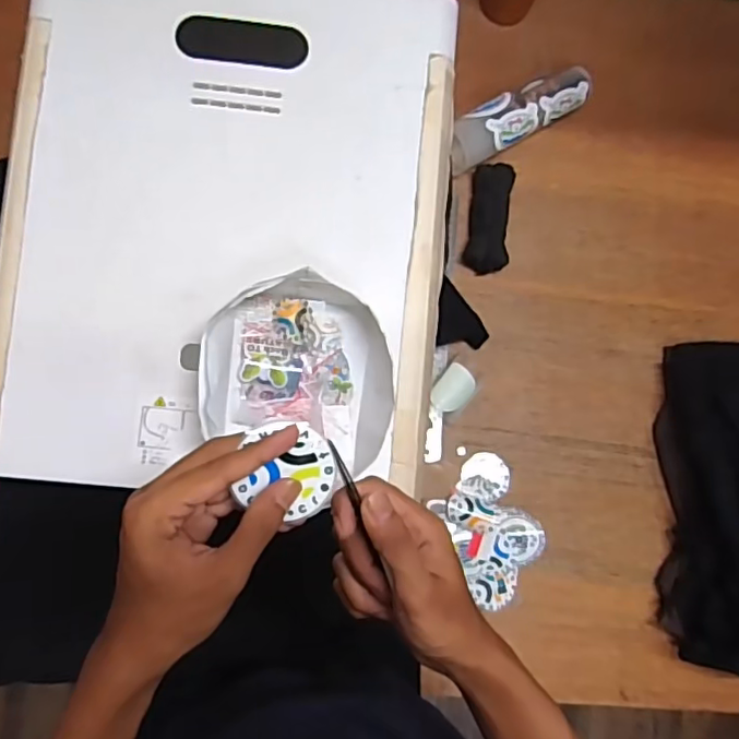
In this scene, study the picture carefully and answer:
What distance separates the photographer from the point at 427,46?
64.3 centimetres

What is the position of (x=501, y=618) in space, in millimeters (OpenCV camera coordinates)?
(148, 288, 721)

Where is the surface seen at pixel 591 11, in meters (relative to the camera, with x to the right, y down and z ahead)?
(0.272, -0.445, 0.877)

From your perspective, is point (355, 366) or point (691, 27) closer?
point (355, 366)

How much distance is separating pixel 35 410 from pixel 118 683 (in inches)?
12.10

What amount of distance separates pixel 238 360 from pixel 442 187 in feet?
0.850

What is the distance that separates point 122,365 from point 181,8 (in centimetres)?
34.1

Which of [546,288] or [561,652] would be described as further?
[546,288]

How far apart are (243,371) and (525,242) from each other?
0.423 m

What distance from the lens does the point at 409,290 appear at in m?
0.602

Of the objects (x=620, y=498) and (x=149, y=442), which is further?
(x=620, y=498)

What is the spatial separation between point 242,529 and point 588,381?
56.3 centimetres

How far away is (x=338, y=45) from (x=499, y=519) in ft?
1.705

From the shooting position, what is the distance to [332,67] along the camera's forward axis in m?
0.627

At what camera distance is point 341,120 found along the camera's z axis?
620 millimetres

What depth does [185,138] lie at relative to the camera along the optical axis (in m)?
0.600

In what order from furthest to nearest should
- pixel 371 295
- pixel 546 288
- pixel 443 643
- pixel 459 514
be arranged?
pixel 546 288, pixel 459 514, pixel 371 295, pixel 443 643

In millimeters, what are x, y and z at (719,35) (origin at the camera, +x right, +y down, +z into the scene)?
(429, -409, 879)

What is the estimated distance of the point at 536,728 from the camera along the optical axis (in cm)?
38.0

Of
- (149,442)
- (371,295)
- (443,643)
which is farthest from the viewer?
(371,295)

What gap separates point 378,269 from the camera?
1.983 ft

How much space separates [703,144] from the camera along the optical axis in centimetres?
87.1

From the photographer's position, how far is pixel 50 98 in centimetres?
58.4
